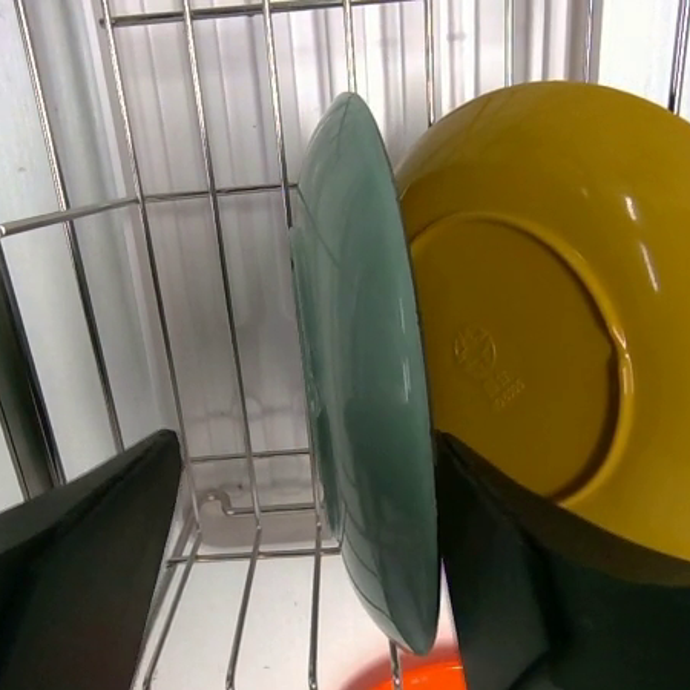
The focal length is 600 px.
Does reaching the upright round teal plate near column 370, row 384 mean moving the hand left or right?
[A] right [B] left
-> [A]
